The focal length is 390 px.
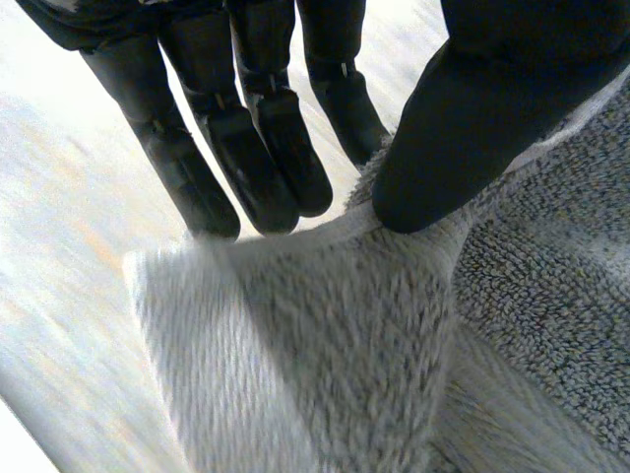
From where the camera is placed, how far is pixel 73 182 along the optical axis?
16.98 inches

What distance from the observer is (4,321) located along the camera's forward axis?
1.347 feet
